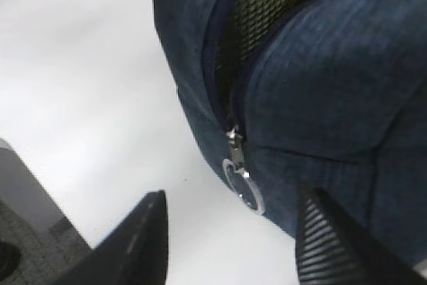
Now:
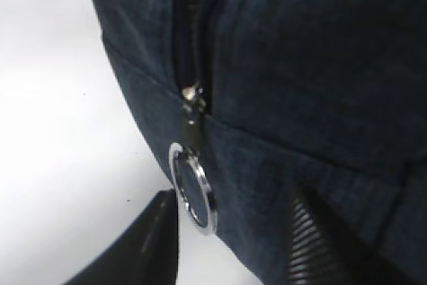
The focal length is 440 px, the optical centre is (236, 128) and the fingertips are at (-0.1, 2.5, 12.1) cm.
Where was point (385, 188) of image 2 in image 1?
[365, 167]
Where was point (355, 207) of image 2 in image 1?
[350, 184]
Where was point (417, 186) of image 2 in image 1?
[383, 162]
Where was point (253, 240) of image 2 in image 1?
[292, 213]
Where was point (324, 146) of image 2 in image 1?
[318, 150]
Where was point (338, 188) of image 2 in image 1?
[336, 175]
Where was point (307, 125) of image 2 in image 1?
[306, 140]
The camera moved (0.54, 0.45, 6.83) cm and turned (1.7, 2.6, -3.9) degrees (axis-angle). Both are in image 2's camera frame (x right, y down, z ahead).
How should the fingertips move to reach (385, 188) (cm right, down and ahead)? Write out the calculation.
Same point in image 1: (365, 167)
Lens distortion: small
With the camera's turn undone = (365, 167) rotated by (-1.7, -2.6, 3.9) degrees = (341, 188)
Shift in x = 341 - 385 = -44 px
Pixels from centre = 341 - 236 = 105 px
Depth = (focal length · move right - pixels from centre · move ahead) / shift = (440 · 0.54 - 105 · 6.83) / (-44) = (237.6 - 717.15) / (-44) = -479.55 / (-44) = 10.9 cm
Right of the camera = (x - centre x) · depth / focal length = (385 - 236) · 10.9 / 440 = 3.7 cm
Down from the camera = (y - centre y) · depth / focal length = (188 - 128) · 10.9 / 440 = 1.5 cm
From the fingertips = (right, down, depth) - fingertips = (3.7, 1.5, 10.9) - (-0.1, 2.5, 12.1) = (3.8, -1.0, -1.2) cm
Would the fingertips close on that exact spot? maybe
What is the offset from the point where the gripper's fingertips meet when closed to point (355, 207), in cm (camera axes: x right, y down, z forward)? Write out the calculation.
Same point in image 1: (350, 184)
Lens distortion: small
With the camera's turn undone = (350, 184) rotated by (-1.7, -2.6, 3.9) degrees = (325, 204)
Shift in x = 325 - 355 = -30 px
Pixels from centre = 325 - 236 = 89 px
Depth = (focal length · move right - pixels from centre · move ahead) / shift = (440 · 0.54 - 89 · 6.83) / (-30) = (237.6 - 607.87) / (-30) = -370.27 / (-30) = 12.3 cm
Right of the camera = (x - centre x) · depth / focal length = (355 - 236) · 12.3 / 440 = 3.3 cm
Down from the camera = (y - centre y) · depth / focal length = (207 - 128) · 12.3 / 440 = 2.2 cm
From the fingertips = (right, down, depth) - fingertips = (3.3, 2.2, 12.3) - (-0.1, 2.5, 12.1) = (3.4, -0.3, 0.2) cm
Would the fingertips close on that exact spot? maybe
